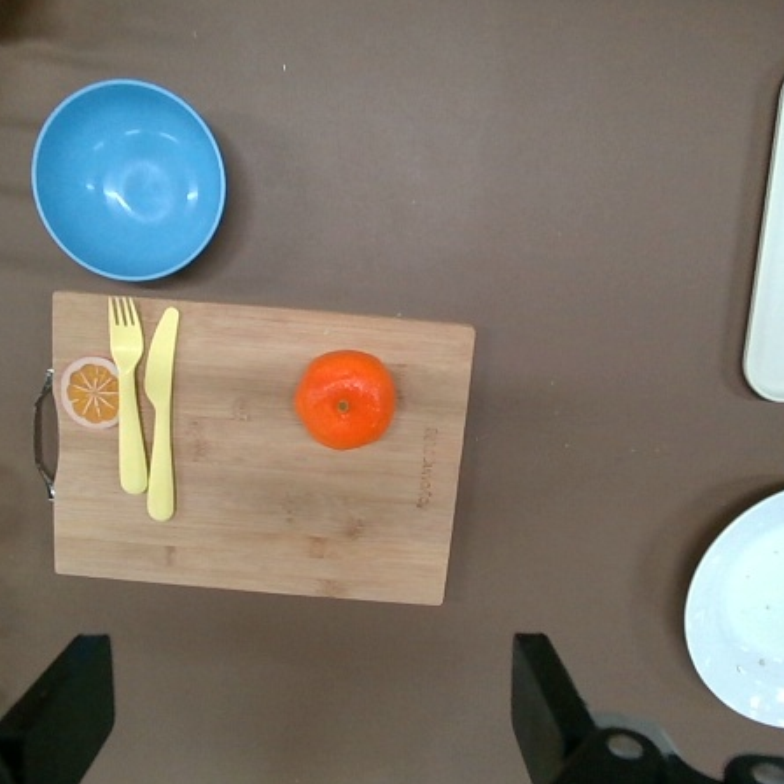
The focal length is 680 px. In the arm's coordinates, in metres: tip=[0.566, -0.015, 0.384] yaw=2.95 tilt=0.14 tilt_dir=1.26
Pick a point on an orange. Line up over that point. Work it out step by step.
Orange: pixel (345, 389)
Spot straight below the gripper: (350, 376)
Gap right in the image: about -0.003 m
Gap up in the image: about -0.009 m
Image right, in the arm's axes = (cos(yaw), sin(yaw)) = (cos(2.95), sin(2.95)) = (-0.982, 0.190)
Image up, in the arm's axes = (-sin(yaw), cos(yaw)) = (-0.190, -0.982)
Move = gap right * image right + gap up * image up = -0.003 * (-0.982, 0.190) + (-0.009) * (-0.190, -0.982) = (0.005, 0.008) m
Target = tip + move = (0.566, -0.015) + (0.005, 0.008) = (0.571, -0.007) m
Length of the move = sqrt(0.005^2 + 0.008^2) = 0.009 m
Lined up before moving (within 0.02 m)? 0.009 < 0.02, so yes
